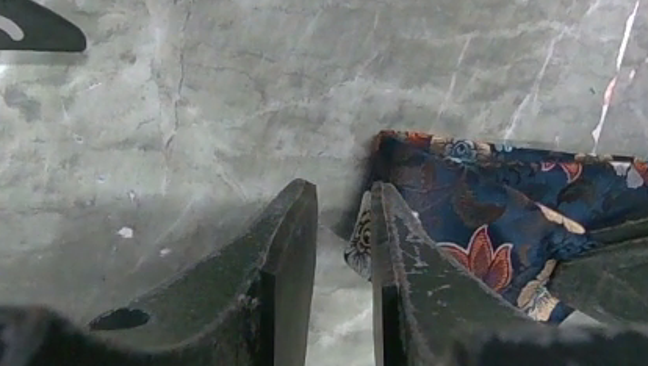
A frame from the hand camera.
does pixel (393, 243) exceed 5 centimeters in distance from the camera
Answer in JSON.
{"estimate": true}
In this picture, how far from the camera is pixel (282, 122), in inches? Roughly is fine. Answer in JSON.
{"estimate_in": 7}
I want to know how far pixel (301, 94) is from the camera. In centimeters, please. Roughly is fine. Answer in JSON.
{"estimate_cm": 18}
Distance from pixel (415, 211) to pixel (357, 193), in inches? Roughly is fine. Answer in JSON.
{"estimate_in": 1}
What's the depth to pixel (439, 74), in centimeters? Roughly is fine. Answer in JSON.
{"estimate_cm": 19}
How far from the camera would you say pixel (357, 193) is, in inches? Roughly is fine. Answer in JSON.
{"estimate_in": 8}
